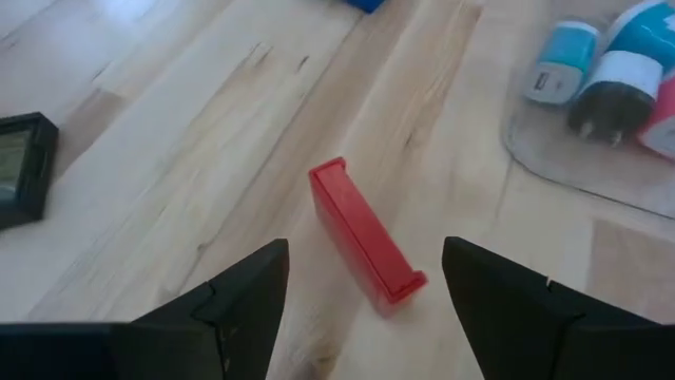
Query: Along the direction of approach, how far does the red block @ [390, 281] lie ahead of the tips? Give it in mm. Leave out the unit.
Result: 8
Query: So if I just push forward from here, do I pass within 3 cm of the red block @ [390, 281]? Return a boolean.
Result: true
